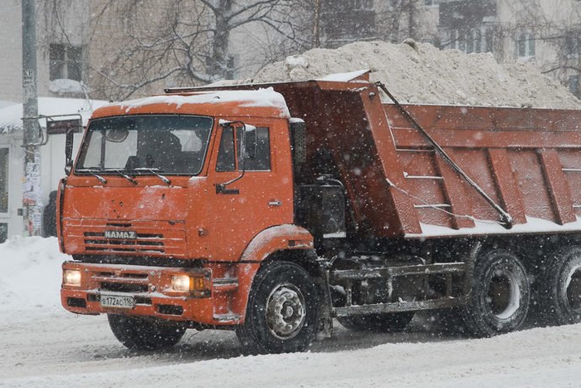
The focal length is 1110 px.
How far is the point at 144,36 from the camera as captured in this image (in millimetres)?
24123

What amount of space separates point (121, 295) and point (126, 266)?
0.27m

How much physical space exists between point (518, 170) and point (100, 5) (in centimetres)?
1844

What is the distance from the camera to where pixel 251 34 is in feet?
91.9

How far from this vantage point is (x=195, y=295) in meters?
10.1

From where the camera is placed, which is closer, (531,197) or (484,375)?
(484,375)

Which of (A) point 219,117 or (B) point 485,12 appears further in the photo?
(B) point 485,12

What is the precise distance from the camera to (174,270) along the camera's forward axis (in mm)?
10206

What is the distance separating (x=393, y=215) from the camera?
455 inches

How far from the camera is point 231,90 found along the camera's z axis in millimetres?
11858

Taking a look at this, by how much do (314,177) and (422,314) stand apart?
334 cm

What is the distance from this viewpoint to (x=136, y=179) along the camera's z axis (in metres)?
10.5

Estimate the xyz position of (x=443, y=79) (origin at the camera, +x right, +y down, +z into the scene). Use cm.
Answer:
(196, -147, 1422)

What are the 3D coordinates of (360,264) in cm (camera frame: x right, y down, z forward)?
(74, 74, 1167)

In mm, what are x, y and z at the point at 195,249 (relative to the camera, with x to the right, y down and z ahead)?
(-858, 502, 10103)

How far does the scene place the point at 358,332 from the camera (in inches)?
530

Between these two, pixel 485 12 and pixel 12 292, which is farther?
pixel 485 12

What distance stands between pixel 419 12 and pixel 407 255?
71.9 ft

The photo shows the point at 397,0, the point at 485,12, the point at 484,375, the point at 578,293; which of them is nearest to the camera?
the point at 484,375

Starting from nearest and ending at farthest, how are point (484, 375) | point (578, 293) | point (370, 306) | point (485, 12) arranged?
point (484, 375) → point (370, 306) → point (578, 293) → point (485, 12)

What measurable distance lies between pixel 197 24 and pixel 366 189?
1292 centimetres

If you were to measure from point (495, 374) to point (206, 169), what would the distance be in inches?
125

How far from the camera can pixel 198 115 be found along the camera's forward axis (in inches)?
415
